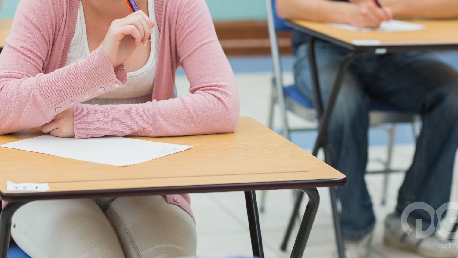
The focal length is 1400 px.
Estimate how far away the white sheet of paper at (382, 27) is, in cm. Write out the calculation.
Edge pixels: (335, 27), (422, 24)
True size ≈ 27.8 cm
Apparent size = sqrt((422 - 335)^2 + (27 - 24)^2) = 87 px
Depth = focal length * true size / apparent size = 1400 * 27.8 / 87 = 447.4 cm
